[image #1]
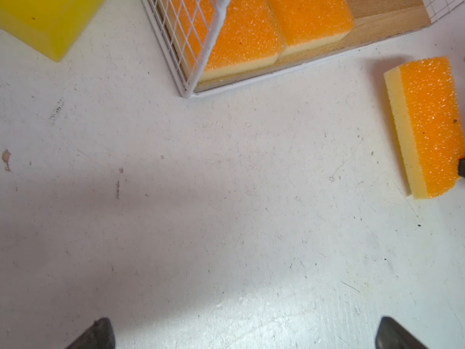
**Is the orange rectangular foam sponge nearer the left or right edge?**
Right.

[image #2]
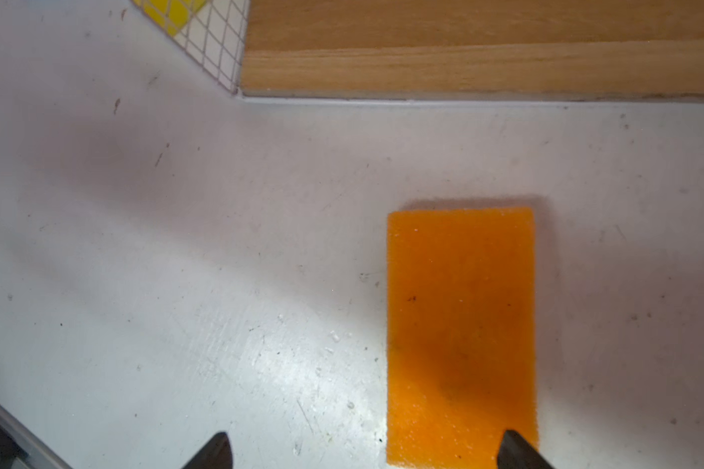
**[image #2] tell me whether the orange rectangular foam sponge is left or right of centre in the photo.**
Right.

